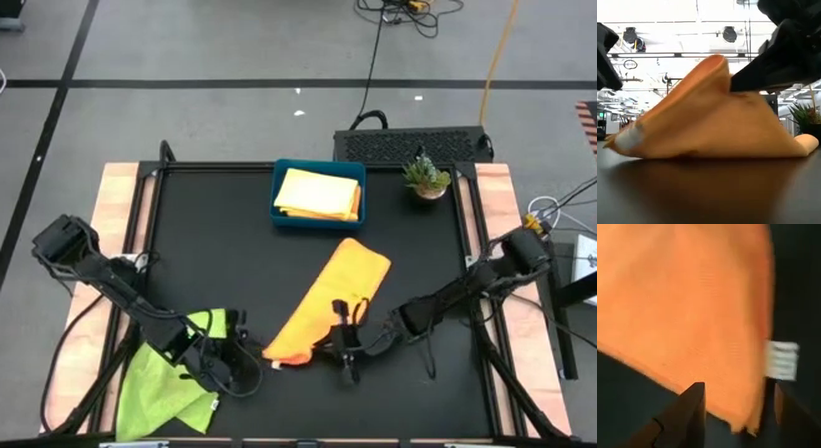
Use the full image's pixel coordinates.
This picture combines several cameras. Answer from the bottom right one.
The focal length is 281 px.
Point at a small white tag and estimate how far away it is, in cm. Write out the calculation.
Pixel: (782, 358)
Opposite edges: (767, 358), (796, 362)
Size in pixels = sqrt((796 - 767)^2 + (362 - 358)^2) = 29 px
Physical size ≈ 1.9 cm
Depth = focal length * physical size / size in pixels = 281 * 1.9 / 29 = 18.4 cm
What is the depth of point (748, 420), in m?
0.172
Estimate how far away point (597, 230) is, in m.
0.244
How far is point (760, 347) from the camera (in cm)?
18.7
